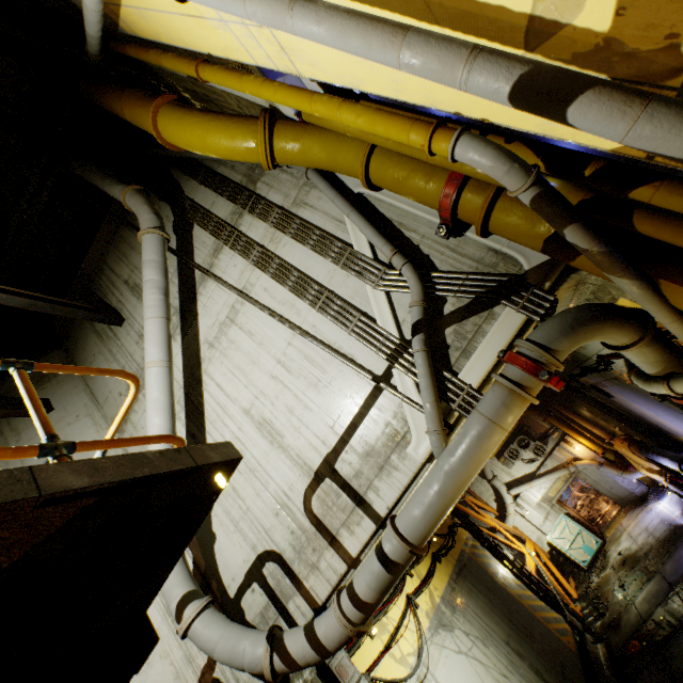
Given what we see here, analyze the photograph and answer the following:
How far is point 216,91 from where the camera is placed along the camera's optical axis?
7.17 metres

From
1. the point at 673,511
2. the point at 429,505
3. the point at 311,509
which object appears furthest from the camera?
the point at 673,511

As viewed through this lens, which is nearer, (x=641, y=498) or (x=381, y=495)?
(x=381, y=495)

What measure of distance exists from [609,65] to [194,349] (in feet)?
26.4

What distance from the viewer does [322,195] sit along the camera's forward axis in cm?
699

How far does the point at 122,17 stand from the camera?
6414 mm

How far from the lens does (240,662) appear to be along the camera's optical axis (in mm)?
5098

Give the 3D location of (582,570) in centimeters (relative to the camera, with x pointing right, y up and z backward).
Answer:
(1239, -1178, -1758)

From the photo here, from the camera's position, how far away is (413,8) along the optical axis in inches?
101

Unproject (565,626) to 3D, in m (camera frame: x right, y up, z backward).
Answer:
(8.31, -10.61, -12.70)

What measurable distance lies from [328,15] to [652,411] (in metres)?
14.2

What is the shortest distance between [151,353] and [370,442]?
461 cm

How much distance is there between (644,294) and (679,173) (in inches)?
47.0

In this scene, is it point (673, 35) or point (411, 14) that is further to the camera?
point (411, 14)

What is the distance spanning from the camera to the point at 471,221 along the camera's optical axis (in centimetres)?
490

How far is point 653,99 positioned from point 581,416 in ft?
67.8

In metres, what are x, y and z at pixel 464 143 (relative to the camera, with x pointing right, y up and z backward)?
(1.15, 1.84, -3.18)

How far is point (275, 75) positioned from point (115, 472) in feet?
19.2

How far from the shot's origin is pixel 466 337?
5234 mm

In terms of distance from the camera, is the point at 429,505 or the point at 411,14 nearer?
the point at 411,14

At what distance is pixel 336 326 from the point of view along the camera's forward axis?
6344 mm

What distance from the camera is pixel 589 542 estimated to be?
57.1 ft

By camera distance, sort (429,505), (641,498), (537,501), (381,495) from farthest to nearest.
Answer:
(537,501) > (641,498) > (381,495) > (429,505)
